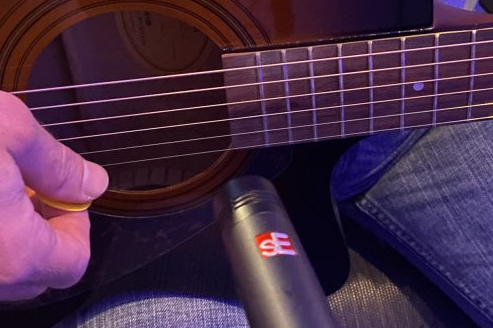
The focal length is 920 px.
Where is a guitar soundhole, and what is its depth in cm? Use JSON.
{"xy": [135, 98], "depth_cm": 47.9}
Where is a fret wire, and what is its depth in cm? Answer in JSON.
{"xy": [436, 78], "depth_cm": 49.5}
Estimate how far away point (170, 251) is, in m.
0.508
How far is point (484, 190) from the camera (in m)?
0.587
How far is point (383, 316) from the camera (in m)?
0.577
